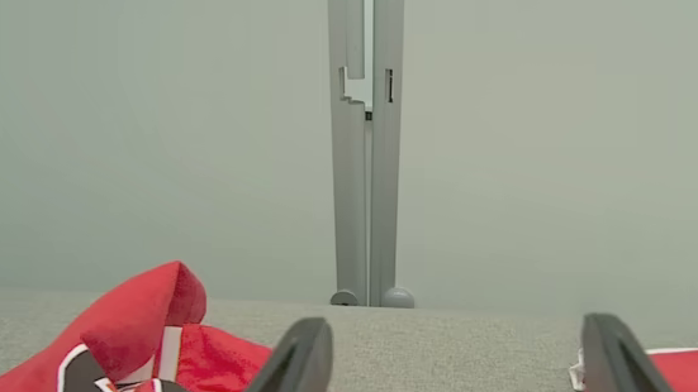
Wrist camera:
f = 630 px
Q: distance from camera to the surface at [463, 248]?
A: about 744 mm
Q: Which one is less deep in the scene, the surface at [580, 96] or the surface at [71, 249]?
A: the surface at [580, 96]
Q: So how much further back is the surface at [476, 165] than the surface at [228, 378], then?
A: about 385 mm
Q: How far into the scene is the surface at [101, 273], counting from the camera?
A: about 816 mm
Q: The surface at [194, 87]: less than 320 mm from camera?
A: no
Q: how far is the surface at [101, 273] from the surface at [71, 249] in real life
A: about 45 mm
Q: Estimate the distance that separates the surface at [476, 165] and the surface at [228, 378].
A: about 457 mm
